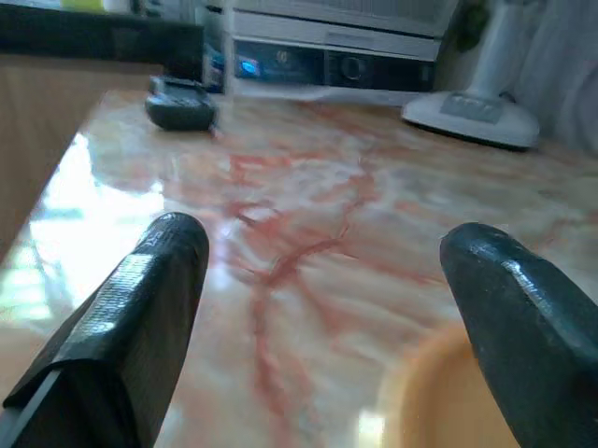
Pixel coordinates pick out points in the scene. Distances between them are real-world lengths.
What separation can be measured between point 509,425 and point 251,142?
1.499 ft

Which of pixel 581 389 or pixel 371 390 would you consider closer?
pixel 581 389

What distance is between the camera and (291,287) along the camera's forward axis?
237mm

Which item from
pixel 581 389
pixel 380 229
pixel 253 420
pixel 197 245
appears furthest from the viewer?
pixel 380 229

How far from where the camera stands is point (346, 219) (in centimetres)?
33.0

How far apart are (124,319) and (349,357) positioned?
15.1 centimetres

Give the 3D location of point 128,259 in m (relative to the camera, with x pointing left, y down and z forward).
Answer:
(0.035, 0.007, 0.075)

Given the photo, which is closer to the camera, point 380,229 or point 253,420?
point 253,420

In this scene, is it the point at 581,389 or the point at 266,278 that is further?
the point at 266,278

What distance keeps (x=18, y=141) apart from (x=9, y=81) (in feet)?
0.432

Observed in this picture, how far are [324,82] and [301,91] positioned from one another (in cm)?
7.1

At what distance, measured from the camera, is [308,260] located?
26.5 centimetres

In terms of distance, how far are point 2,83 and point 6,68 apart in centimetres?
3.4

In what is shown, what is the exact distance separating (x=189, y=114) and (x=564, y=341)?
502 millimetres

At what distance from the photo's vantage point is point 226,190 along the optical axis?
1.157 feet

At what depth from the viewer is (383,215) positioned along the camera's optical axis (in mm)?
347

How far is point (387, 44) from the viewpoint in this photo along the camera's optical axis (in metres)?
0.852

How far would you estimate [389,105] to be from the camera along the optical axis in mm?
885

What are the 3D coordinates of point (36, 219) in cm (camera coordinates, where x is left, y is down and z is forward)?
(19.0, -0.2, 26.9)

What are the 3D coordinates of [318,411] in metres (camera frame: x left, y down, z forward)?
(-0.007, 0.082, 0.163)

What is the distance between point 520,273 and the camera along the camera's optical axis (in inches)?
2.87

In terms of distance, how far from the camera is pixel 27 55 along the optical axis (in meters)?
0.825

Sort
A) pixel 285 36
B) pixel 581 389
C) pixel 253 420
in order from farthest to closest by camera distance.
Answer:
pixel 285 36
pixel 253 420
pixel 581 389
